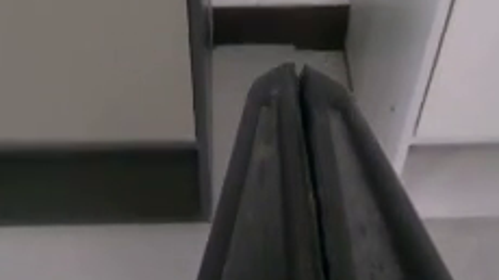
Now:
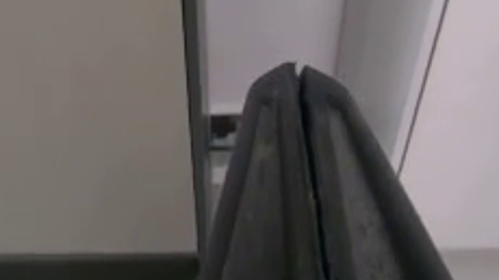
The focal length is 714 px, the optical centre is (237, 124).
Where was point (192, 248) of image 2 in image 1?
[190, 137]
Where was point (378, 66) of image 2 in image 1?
out of view
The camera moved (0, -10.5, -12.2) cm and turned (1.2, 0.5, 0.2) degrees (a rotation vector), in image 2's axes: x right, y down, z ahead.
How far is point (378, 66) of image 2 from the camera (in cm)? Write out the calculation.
Same point in image 1: out of view, so can't triangulate
Depth ≈ 66.8 cm
